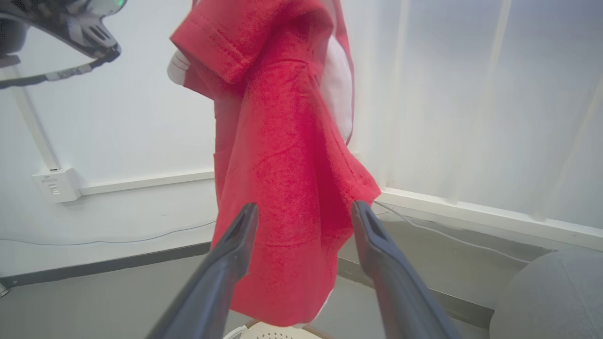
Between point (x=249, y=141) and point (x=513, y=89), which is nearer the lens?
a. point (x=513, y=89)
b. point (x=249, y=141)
b
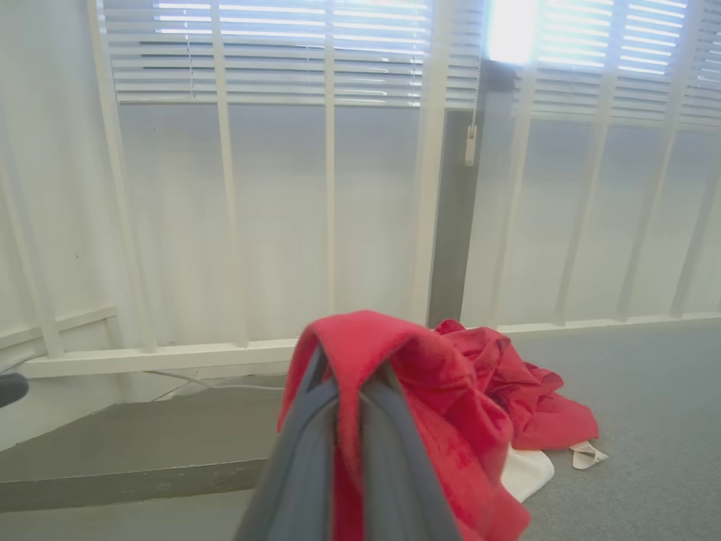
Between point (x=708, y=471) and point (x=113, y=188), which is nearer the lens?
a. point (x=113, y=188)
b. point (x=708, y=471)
b
